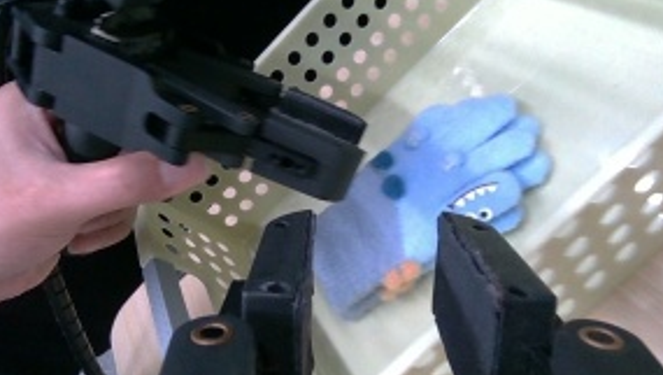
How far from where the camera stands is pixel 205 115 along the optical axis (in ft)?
0.605

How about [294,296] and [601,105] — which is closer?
[294,296]

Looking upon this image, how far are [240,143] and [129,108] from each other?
1.59 inches

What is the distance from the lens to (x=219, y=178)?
0.321m

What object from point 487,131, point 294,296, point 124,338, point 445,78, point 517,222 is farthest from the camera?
point 124,338

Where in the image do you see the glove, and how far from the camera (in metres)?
(436, 185), 0.251 metres

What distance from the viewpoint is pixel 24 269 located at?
0.211m

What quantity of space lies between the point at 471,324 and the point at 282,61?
9.67 inches

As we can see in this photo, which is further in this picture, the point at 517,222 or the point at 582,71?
the point at 582,71

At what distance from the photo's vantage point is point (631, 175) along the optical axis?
154 millimetres

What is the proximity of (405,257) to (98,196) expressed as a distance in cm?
13.6

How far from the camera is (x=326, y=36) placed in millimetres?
306

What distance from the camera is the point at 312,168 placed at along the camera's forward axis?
0.644 ft

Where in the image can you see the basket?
(645, 168)

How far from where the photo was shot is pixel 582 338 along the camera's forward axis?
6.7 cm

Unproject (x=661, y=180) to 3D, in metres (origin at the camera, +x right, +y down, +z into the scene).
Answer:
(0.107, -0.002, 0.164)

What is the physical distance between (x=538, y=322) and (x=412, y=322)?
7.06 inches

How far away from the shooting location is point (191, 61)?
0.221m

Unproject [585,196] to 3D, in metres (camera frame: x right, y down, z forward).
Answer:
(0.070, 0.003, 0.141)
